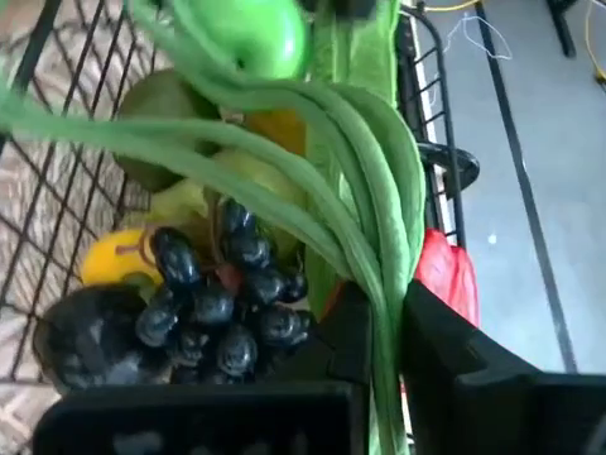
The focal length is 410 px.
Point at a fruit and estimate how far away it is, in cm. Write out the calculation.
Position in the image: (172, 247)
Opposite edges: (163, 227), (186, 285)
Span in the image = sqrt((186 - 163)^2 + (285 - 227)^2) = 62 px
Actual span: about 2.8 cm
Distance from the camera = focal length * actual span / span in the image = 410 * 2.8 / 62 = 18.5 cm
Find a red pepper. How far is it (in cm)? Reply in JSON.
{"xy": [443, 272], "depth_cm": 19.1}
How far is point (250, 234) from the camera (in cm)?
17.8
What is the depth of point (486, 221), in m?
1.73
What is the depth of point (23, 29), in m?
0.29
